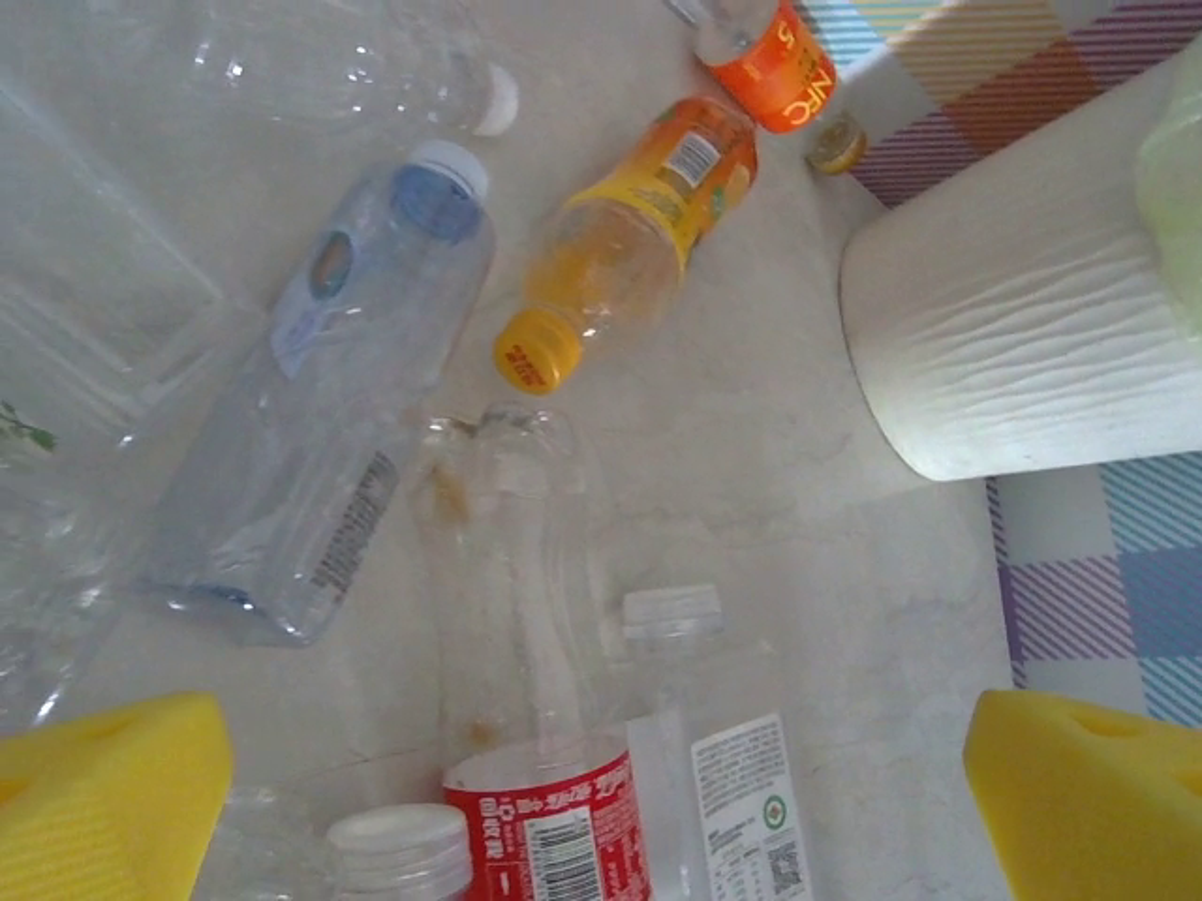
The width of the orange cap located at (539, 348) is 1.3 inches.
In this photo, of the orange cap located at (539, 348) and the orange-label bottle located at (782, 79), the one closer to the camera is the orange cap.
